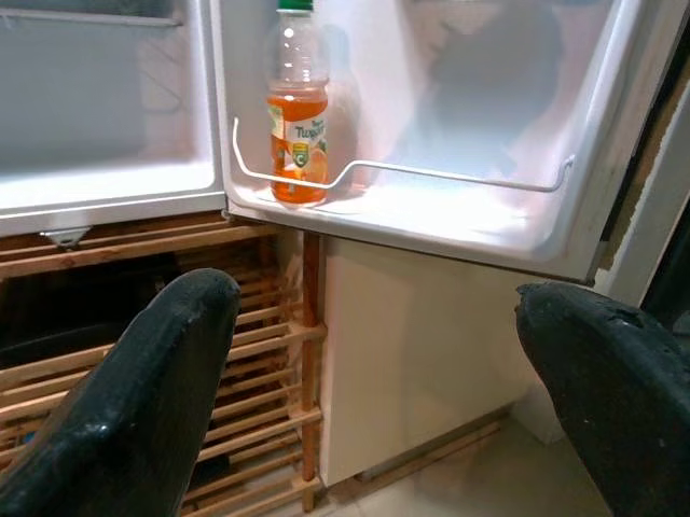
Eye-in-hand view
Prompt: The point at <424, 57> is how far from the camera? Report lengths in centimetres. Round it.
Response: Roughly 36 cm.

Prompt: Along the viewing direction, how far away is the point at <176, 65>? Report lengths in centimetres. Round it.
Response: Roughly 62 cm.

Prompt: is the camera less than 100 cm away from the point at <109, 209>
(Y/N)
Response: Y.

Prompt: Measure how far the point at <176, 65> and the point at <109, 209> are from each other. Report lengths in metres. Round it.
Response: Roughly 0.25 m.

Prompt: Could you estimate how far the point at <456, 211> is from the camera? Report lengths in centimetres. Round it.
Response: Roughly 38 cm.

